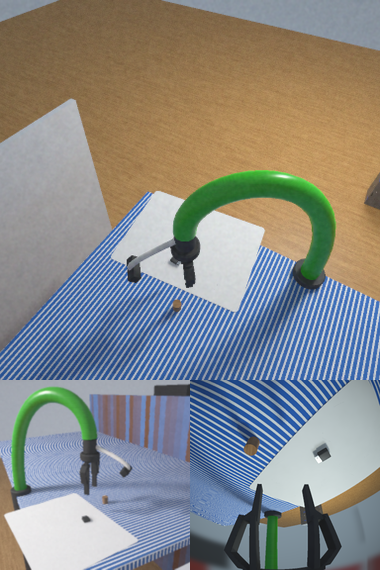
direct distance the plug at [322, 455]–the spot at [353, 427]: 92 mm
depth at the plug at [322, 455]: 179 mm
spatial distance the spot at [291, 483] to the cylinder at [252, 446]: 158 mm
closest between the spot at [291, 483] and the cylinder at [252, 446]: The cylinder at [252, 446]
measured distance the spot at [278, 443] to the spot at [268, 474]: 89 mm
farther target (the spot at [268, 474], the spot at [278, 443]): The spot at [268, 474]
